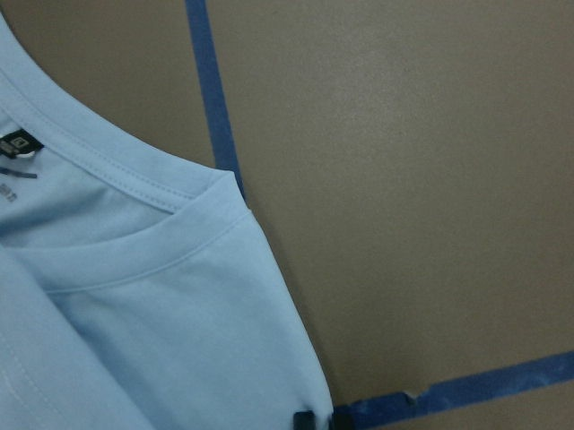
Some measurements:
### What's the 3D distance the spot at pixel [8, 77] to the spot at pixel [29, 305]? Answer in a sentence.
I'd say 11.2 centimetres.

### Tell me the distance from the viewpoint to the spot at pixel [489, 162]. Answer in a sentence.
The camera is 18.2 centimetres from the spot at pixel [489, 162].

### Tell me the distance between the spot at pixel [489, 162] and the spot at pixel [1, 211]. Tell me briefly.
Around 21.2 centimetres.

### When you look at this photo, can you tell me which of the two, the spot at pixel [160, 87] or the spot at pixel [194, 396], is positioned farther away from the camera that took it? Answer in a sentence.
The spot at pixel [160, 87] is more distant.

